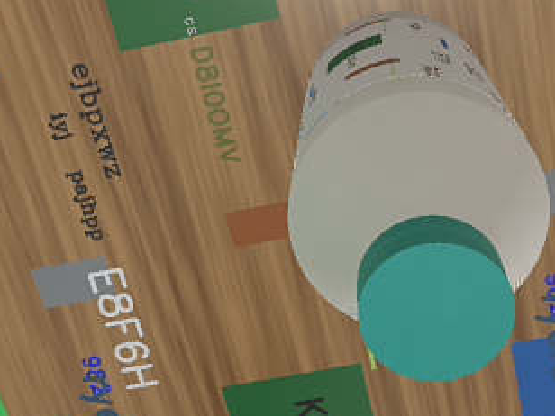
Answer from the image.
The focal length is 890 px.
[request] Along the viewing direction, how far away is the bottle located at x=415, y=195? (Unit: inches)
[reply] Approximately 7.2 inches
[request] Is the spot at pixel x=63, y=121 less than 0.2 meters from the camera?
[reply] Nope
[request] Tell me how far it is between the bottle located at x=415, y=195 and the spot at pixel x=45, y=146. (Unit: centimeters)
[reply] Approximately 18.4 centimeters
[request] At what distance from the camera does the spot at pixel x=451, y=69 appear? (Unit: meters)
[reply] Approximately 0.225 meters
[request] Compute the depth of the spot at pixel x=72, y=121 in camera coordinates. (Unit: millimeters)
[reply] Approximately 323 millimeters
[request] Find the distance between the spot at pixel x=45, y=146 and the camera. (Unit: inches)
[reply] Approximately 12.9 inches
